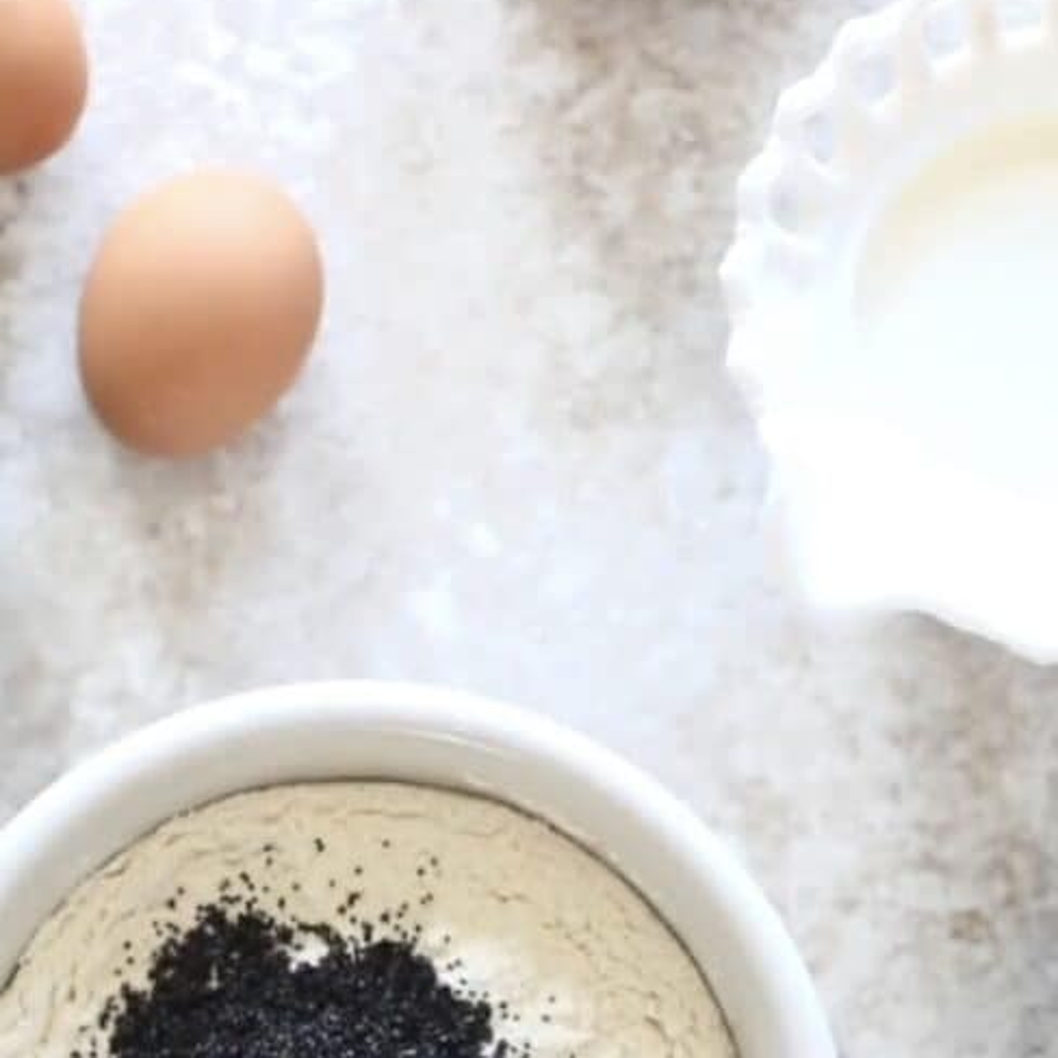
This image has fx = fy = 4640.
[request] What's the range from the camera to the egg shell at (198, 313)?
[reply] 924 mm
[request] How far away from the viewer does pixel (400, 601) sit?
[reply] 971 mm
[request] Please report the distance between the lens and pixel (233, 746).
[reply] 883 mm
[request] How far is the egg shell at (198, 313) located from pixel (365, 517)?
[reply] 69 mm
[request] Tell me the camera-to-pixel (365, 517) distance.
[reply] 972 mm
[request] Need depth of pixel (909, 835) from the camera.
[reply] 974 mm
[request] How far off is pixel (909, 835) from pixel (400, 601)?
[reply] 118 mm
